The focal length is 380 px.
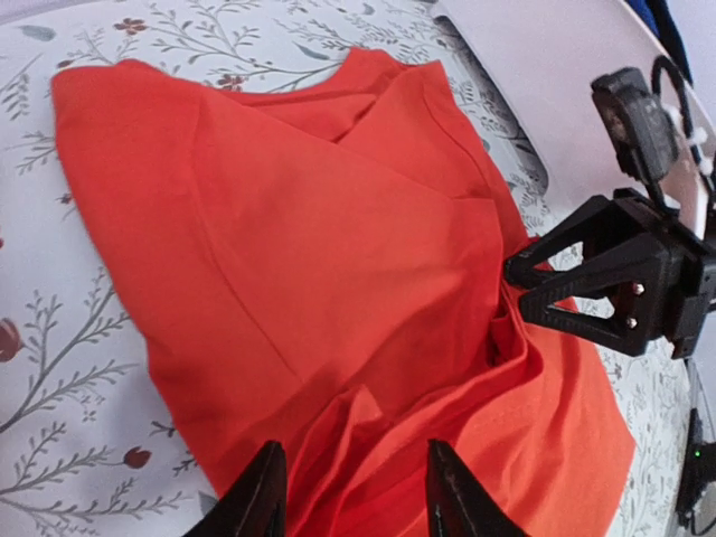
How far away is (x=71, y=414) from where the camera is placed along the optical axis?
10.0 cm

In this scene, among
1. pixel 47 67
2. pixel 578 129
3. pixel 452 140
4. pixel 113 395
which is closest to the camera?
pixel 113 395

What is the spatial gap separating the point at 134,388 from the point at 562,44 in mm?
367

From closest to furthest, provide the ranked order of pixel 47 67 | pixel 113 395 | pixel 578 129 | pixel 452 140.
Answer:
pixel 113 395
pixel 47 67
pixel 452 140
pixel 578 129

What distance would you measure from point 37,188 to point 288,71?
158 mm

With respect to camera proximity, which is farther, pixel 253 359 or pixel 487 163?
pixel 487 163

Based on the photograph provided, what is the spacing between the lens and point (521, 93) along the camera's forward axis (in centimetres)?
30.6

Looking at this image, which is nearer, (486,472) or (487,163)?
(486,472)

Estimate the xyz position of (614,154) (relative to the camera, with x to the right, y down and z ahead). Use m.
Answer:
(0.209, -0.087, 0.249)

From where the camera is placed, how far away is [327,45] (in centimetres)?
24.3

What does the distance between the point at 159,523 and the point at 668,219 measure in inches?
10.61

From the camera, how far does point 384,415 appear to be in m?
0.151

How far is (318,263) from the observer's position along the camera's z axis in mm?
162

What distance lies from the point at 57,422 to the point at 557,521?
26.3 centimetres

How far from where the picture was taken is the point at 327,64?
0.235 meters

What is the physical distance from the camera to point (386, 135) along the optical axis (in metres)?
0.211

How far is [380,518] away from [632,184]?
0.959 feet

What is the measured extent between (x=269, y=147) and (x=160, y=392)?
0.114m

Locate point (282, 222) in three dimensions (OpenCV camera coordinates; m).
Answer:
(-0.031, -0.018, 0.160)

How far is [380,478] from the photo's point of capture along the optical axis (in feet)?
0.442

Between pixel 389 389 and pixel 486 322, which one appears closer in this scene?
pixel 389 389

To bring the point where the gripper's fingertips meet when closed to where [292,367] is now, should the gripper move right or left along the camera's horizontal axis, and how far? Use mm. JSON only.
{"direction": "left", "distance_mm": 23}

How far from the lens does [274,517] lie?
0.080 meters

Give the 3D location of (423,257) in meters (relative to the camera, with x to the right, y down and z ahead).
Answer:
(0.036, -0.003, 0.197)

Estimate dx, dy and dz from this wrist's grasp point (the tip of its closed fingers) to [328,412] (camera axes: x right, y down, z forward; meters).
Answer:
(-0.010, 0.005, 0.045)

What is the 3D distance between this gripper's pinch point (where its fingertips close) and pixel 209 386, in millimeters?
57

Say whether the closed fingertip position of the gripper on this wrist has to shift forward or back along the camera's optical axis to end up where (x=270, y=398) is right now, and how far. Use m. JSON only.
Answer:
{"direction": "forward", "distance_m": 0.034}
